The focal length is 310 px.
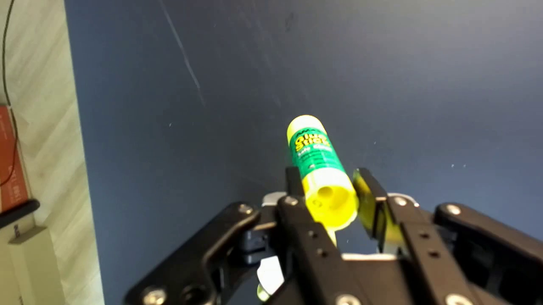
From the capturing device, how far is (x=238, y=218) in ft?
0.372

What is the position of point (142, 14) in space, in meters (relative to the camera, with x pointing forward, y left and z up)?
(0.380, 0.159, 0.171)

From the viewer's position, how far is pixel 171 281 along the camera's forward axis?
0.084 meters

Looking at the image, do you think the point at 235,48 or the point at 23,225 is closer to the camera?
the point at 235,48

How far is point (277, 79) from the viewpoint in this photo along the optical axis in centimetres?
37.7

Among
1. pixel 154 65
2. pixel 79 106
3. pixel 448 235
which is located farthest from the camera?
pixel 79 106

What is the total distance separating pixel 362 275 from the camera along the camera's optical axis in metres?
0.089

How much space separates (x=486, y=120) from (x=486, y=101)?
2.2cm

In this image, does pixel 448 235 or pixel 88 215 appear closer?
pixel 448 235

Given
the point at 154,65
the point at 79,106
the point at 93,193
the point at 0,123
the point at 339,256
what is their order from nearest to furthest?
the point at 339,256
the point at 154,65
the point at 79,106
the point at 93,193
the point at 0,123

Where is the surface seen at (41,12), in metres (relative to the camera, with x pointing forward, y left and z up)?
(1.224, 0.910, 0.557)

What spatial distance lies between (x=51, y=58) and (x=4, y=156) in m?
0.472

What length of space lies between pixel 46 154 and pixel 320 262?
1676mm

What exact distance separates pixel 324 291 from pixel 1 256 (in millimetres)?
1766

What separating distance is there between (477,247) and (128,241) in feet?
1.560

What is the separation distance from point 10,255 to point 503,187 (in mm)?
1795

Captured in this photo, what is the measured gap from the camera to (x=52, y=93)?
1.317 metres

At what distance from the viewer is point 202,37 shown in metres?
0.377

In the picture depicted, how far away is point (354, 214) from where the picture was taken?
0.519 feet

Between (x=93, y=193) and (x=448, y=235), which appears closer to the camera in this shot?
(x=448, y=235)

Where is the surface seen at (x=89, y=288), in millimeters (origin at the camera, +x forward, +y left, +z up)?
(1603, 944, -690)

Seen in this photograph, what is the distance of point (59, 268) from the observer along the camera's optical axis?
5.228 ft

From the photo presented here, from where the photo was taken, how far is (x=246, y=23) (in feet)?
1.199
